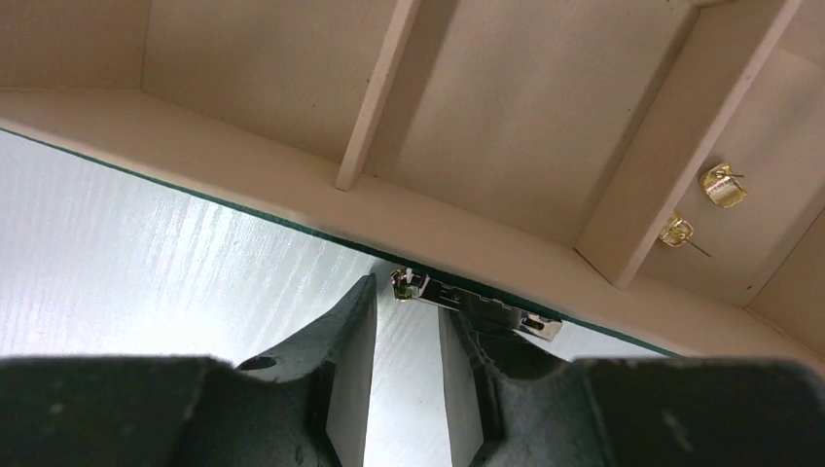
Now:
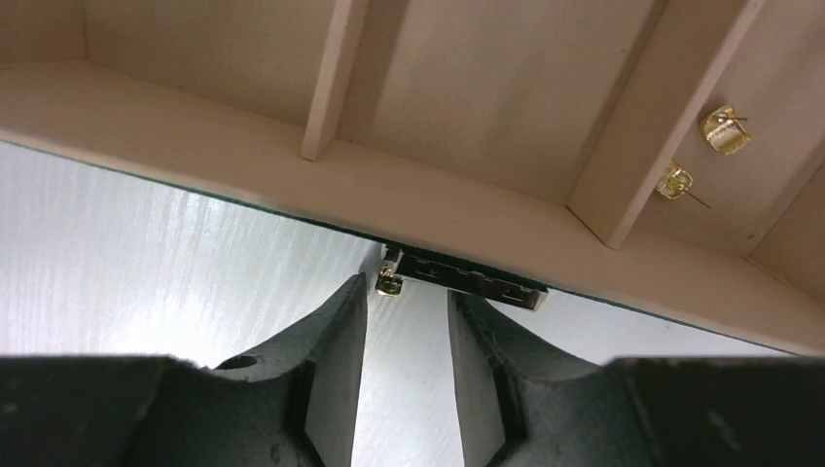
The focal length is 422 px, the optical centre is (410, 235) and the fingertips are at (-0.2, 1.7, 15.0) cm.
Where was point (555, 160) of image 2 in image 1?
[564, 204]
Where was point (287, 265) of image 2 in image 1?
[311, 280]
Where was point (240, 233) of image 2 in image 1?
[269, 247]
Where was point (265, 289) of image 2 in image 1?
[287, 302]
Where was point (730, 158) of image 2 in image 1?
[728, 211]
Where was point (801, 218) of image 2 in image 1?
[797, 271]
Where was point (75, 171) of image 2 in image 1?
[114, 187]
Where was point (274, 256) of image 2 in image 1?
[299, 271]
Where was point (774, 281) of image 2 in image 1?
[776, 330]
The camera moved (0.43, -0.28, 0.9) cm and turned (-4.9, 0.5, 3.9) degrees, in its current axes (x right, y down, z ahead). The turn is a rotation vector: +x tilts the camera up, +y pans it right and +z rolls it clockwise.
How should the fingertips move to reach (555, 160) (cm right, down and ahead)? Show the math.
Same point in image 1: (564, 204)
Lens distortion: small
Corrected for the turn = (564, 204) rotated by (4.9, -0.5, -3.9) degrees = (558, 157)
Parallax in x = 558 − 555 = 3 px, too small to triangulate
Depth ≈ 13.0 cm
Right of the camera = (x − centre x) × depth / focal length = (555 − 410) × 13.0 / 422 = 4.5 cm
Down from the camera = (y − centre y) × depth / focal length = (160 − 235) × 13.0 / 422 = -2.3 cm
Offset = (right, down, depth) − fingertips = (4.5, -2.3, 13.0) − (-0.2, 1.7, 15.0) = (4.7, -4.0, -2.0) cm
Would closing now pinch that exact spot? no
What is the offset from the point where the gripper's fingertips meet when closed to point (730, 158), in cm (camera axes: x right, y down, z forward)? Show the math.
Same point in image 1: (728, 211)
Lens distortion: small
Corrected for the turn = (728, 211) rotated by (4.9, -0.5, -3.9) degrees = (722, 153)
Parallax in x = 722 − 730 = -8 px, too small to triangulate
Depth ≈ 13.1 cm
Right of the camera ≈ 10.1 cm
Down from the camera ≈ -2.4 cm
Offset = (right, down, depth) − fingertips = (10.1, -2.4, 13.1) − (-0.2, 1.7, 15.0) = (10.3, -4.1, -1.9) cm
Would closing now pinch that exact spot? no
